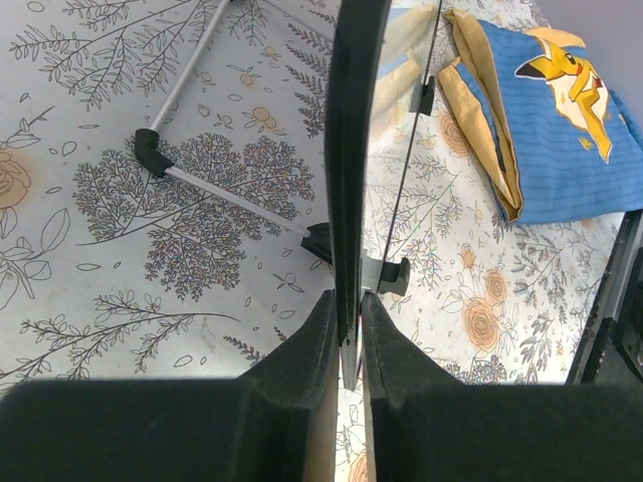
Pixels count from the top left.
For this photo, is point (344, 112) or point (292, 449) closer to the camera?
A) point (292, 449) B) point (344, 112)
A

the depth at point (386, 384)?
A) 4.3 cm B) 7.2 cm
B

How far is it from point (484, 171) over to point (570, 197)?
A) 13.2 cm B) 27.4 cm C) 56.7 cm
A

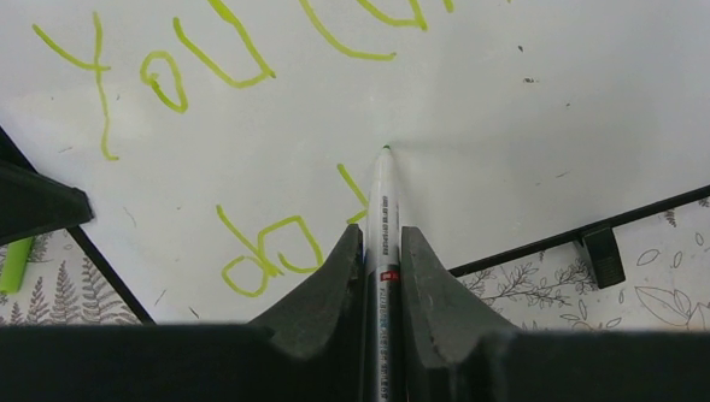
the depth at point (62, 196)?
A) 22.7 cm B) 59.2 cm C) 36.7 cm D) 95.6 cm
A

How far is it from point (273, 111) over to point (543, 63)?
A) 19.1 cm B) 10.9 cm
B

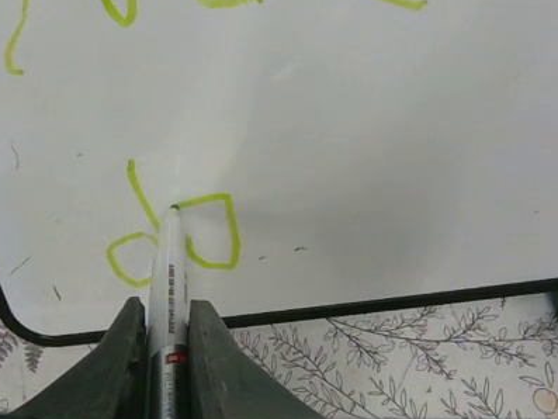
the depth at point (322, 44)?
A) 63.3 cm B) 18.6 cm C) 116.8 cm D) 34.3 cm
B

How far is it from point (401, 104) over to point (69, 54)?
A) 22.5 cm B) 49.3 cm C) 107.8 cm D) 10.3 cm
D

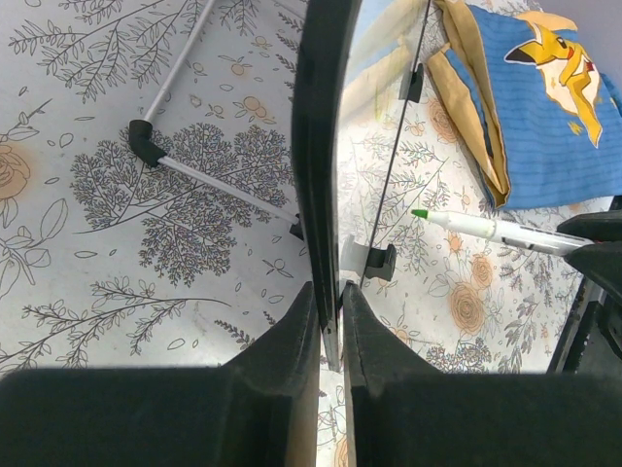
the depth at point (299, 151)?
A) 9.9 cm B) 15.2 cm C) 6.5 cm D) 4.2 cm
C

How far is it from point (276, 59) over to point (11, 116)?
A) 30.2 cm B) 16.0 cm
B

